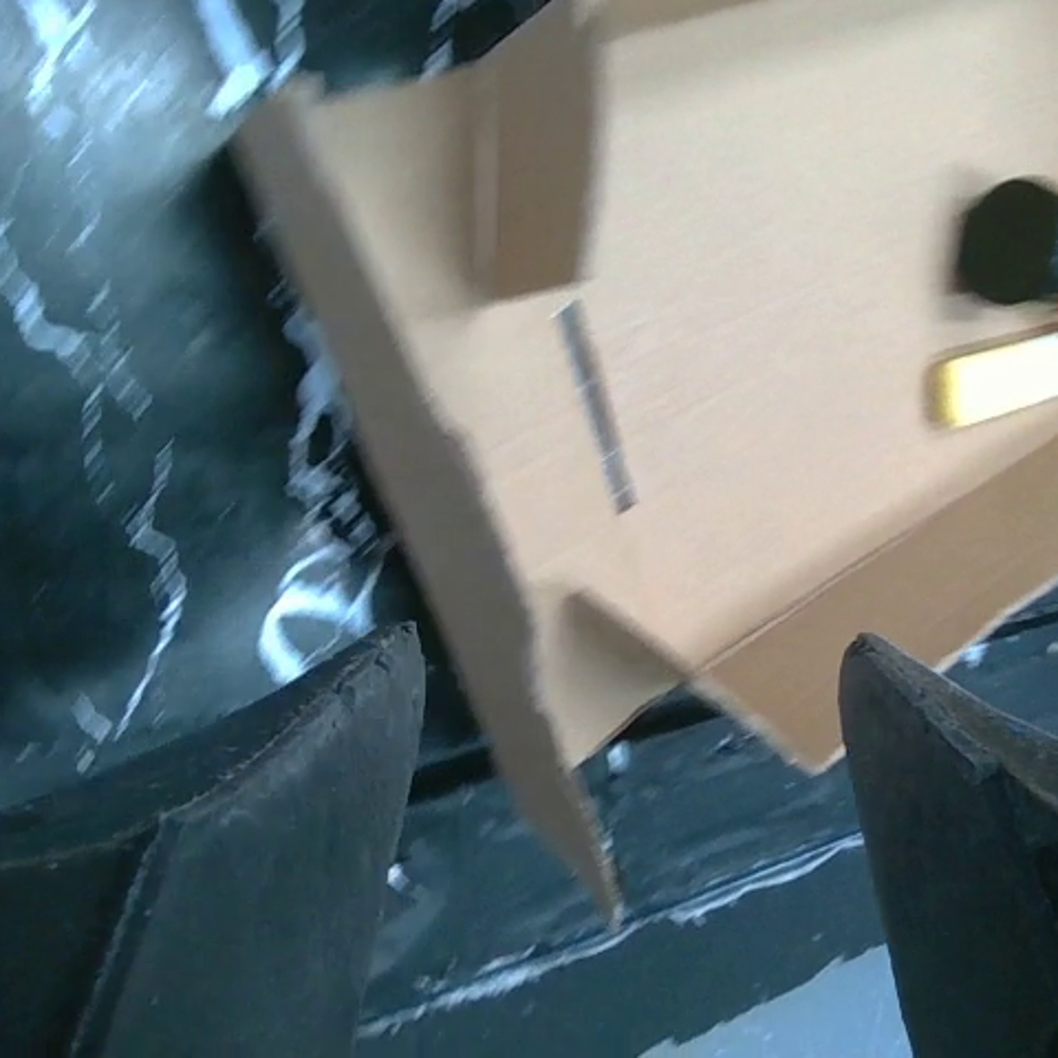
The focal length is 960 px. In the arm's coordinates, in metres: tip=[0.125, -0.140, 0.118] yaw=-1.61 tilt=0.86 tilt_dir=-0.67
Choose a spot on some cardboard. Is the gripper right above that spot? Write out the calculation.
Cardboard: pixel (558, 270)
Where the gripper would land: (400, 537)
Gap right in the image ≈ 0.030 m
Gap up in the image ≈ 0.062 m
Image right, in the arm's axes = (cos(yaw), sin(yaw)) = (cos(-1.61), sin(-1.61)) = (-0.039, -0.999)
Image up, in the arm's axes = (-sin(yaw), cos(yaw)) = (0.999, -0.039)
Move = gap right × image right + gap up × image up = 0.030 × (-0.039, -0.999) + 0.062 × (0.999, -0.039) = (0.061, -0.032) m
Goal = tip + move = (0.125, -0.140) + (0.061, -0.032) = (0.186, -0.172) m
Length of the move = √(0.061² + (-0.032)²) = 0.069 m
Lined up (within 0.02 m)? 0.069 ≥ 0.02, so no
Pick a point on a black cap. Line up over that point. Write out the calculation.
Black cap: pixel (1026, 241)
Where the gripper would land: (400, 537)
Gap right in the image ≈ 0.205 m
Gap up in the image ≈ 0.077 m
Image right, in the arm's axes = (cos(yaw), sin(yaw)) = (cos(-1.61), sin(-1.61)) = (-0.039, -0.999)
Image up, in the arm's axes = (-sin(yaw), cos(yaw)) = (0.999, -0.039)
Move = gap right × image right + gap up × image up = 0.205 × (-0.039, -0.999) + 0.077 × (0.999, -0.039) = (0.069, -0.208) m
Goal = tip + move = (0.125, -0.140) + (0.069, -0.208) = (0.194, -0.348) m
Length of the move = √(0.069² + (-0.208)²) = 0.219 m
Lined up before moving (within 0.02 m)? 0.219 ≥ 0.02, so no
